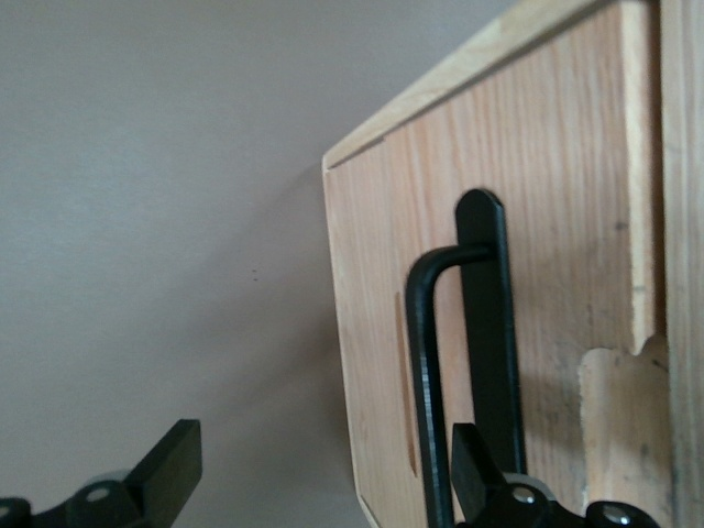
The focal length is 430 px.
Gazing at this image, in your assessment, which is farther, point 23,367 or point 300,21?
point 300,21

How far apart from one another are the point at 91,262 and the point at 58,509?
28.0 centimetres

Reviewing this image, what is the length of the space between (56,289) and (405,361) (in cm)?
27.2

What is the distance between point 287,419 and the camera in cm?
39.4

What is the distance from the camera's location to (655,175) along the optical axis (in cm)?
10.7

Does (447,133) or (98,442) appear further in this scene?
(98,442)

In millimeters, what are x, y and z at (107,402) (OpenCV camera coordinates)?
(-201, 107, 343)

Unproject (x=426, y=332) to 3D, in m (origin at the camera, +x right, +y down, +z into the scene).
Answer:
(0.025, 0.022, 0.147)

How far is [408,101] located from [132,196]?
0.812 feet

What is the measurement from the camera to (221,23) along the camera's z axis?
13.97 inches

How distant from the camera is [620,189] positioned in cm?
11.0

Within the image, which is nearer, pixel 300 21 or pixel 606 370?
pixel 606 370

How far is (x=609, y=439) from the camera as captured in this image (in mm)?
131

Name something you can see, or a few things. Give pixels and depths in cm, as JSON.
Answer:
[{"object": "top drawer", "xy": [550, 198], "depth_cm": 13.1}, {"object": "handle bar", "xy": [424, 363], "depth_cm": 14.8}]

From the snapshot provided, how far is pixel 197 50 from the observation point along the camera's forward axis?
350 millimetres

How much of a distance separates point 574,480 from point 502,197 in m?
0.10

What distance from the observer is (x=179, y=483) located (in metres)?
0.13

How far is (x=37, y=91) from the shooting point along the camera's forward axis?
315 millimetres
